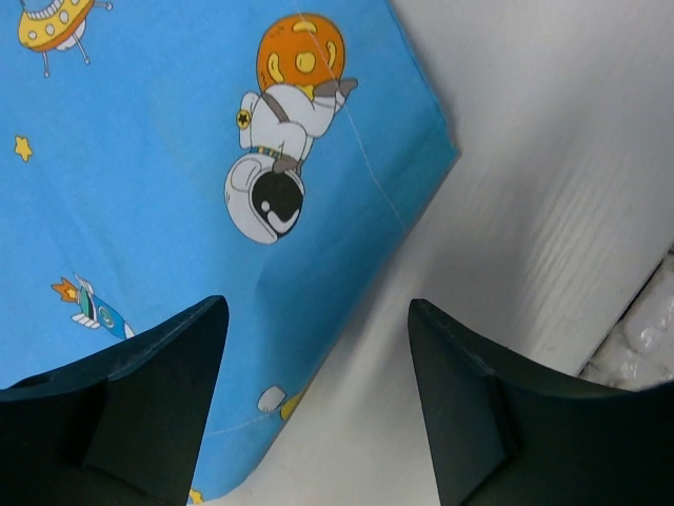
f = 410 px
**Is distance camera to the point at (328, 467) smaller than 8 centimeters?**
no

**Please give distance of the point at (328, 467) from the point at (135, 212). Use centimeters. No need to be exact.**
14 centimeters

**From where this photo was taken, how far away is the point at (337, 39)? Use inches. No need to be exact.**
6 inches

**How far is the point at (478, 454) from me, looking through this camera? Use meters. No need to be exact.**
0.08 meters

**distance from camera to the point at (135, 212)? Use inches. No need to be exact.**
7 inches

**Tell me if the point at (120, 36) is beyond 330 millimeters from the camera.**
no

